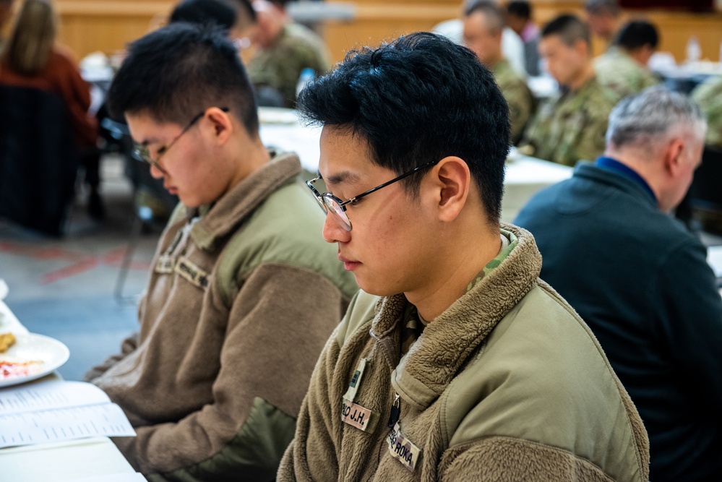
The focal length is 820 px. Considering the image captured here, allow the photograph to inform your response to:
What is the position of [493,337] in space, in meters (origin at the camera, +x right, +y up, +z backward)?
(0.15, -0.11, -0.94)

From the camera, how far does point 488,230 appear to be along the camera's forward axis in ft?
3.33

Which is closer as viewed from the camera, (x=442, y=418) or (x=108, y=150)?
(x=442, y=418)

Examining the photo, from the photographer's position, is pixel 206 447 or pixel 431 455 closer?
pixel 431 455

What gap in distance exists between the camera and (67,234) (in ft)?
17.1

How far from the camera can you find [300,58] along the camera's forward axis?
5.21 m

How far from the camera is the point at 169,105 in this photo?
1.63m

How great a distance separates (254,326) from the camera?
1.44 m

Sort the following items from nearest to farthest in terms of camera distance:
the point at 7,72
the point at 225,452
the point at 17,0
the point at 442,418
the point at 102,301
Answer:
the point at 442,418 → the point at 225,452 → the point at 102,301 → the point at 7,72 → the point at 17,0

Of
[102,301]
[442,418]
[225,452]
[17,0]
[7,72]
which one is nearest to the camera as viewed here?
[442,418]

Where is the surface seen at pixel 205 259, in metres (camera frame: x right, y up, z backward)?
(-0.30, -0.04, -1.61)

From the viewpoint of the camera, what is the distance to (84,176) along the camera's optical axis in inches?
262

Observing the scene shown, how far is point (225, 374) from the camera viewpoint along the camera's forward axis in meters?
1.44

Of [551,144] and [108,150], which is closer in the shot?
[551,144]

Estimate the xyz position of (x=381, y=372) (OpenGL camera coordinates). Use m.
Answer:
(0.03, -0.17, -1.08)

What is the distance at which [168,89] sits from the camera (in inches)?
64.2

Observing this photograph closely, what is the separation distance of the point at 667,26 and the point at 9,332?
10.0 m

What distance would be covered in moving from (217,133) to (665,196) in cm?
103

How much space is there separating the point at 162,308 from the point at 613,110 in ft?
3.90

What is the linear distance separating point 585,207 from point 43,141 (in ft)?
13.1

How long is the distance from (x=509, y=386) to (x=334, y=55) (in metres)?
8.69

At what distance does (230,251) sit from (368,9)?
804 cm

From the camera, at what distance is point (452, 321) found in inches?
37.4
